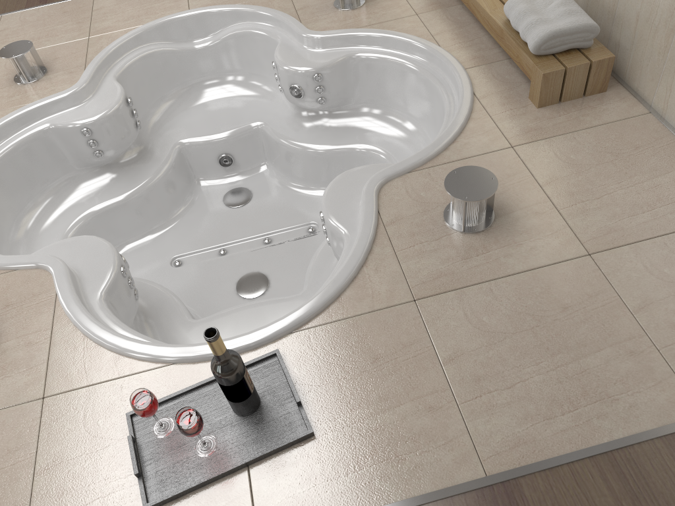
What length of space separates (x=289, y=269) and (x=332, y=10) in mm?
1232

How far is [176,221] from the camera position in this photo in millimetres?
2834

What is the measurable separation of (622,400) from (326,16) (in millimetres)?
2091

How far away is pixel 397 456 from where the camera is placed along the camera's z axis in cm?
129

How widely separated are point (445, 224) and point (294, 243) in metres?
1.04

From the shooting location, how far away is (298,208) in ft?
9.17

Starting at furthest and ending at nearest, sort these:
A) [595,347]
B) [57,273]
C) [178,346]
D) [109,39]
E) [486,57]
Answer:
[109,39]
[486,57]
[57,273]
[178,346]
[595,347]

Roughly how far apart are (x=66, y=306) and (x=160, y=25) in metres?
1.70

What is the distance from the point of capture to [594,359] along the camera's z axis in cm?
139

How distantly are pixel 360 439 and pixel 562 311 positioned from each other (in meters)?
0.61

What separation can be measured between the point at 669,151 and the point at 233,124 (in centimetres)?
191

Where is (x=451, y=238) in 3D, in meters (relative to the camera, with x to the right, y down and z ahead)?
(0.33, -0.04, 1.70)

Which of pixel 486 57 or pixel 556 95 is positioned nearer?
pixel 556 95

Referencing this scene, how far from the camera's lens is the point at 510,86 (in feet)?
7.08

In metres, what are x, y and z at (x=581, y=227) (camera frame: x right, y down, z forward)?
(0.70, -0.07, 1.67)

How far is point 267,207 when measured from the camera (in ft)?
9.28

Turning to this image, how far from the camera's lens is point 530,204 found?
1.75 meters

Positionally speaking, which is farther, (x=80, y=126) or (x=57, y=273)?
(x=80, y=126)

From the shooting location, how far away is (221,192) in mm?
2941

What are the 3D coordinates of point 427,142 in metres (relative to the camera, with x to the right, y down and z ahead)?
(0.39, -0.48, 2.54)

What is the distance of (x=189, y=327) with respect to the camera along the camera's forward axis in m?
2.10

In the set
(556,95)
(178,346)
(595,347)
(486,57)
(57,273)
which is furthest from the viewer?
(486,57)

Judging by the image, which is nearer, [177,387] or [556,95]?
[177,387]
